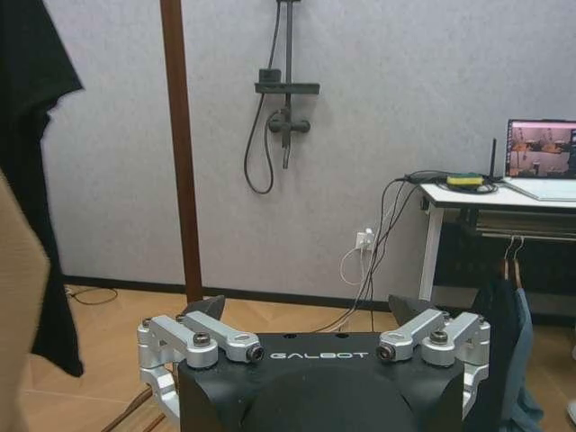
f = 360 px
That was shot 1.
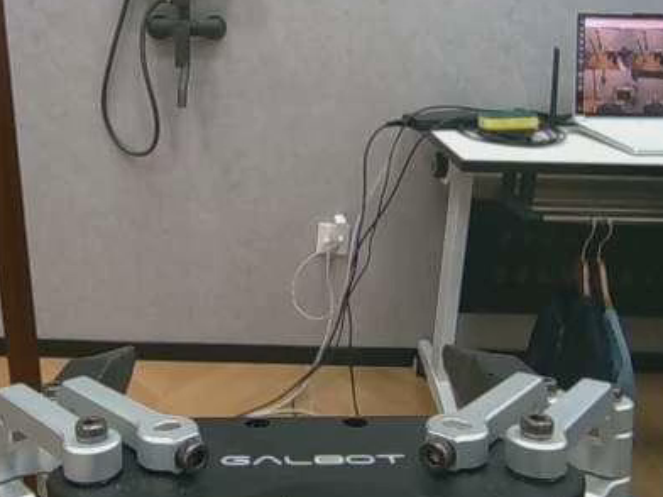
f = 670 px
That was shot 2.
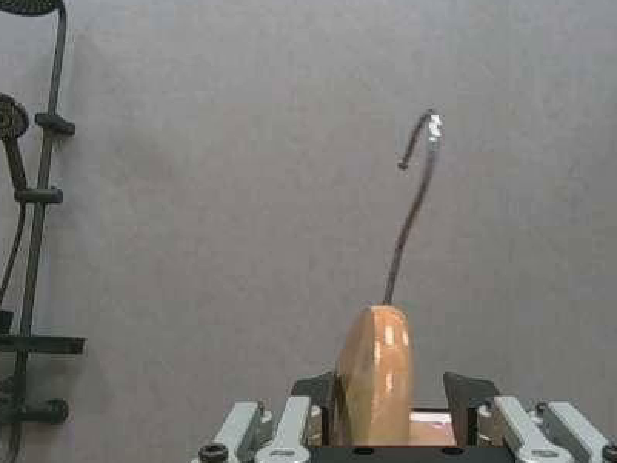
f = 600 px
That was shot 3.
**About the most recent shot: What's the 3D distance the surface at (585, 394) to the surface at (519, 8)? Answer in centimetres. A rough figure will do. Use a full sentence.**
The actual distance between the surface at (585, 394) and the surface at (519, 8) is close to 104 cm.

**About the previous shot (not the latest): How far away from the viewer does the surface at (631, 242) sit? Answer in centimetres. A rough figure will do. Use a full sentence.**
In camera coordinates, the surface at (631, 242) has a depth of 167 cm.

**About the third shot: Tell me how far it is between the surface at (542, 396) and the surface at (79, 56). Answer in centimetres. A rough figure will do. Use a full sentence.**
The distance separating the surface at (542, 396) and the surface at (79, 56) is roughly 150 cm.

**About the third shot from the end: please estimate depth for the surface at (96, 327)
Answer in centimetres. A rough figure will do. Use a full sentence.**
Along the camera's viewing axis, the surface at (96, 327) is 172 cm out.

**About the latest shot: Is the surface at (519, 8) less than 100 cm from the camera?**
Nope.

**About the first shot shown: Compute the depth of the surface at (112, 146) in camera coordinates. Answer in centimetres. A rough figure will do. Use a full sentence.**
Along the camera's viewing axis, the surface at (112, 146) is 183 cm out.

